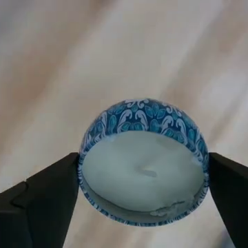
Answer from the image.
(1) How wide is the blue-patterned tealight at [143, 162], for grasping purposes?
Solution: 5.4 cm
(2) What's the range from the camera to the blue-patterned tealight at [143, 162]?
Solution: 9.7 cm
